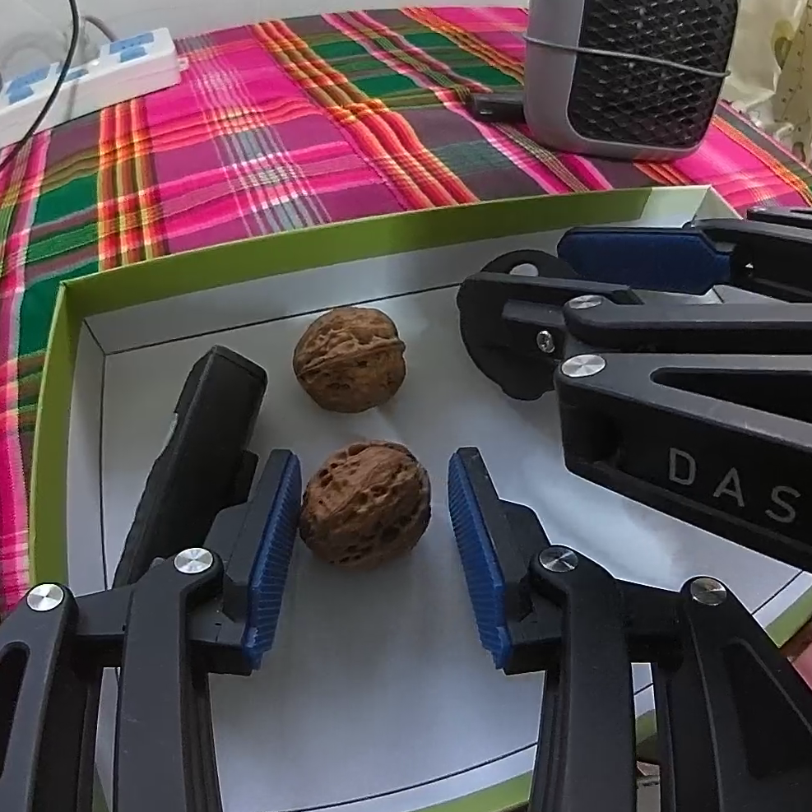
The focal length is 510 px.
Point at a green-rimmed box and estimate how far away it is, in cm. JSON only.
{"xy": [375, 723], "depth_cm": 9.1}
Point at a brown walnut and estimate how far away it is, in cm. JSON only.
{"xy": [366, 512], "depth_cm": 10.2}
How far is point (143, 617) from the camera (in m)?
0.062
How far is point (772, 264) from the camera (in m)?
0.103
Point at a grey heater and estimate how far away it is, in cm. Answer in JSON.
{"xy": [631, 6], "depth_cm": 17.0}
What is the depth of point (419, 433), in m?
0.140
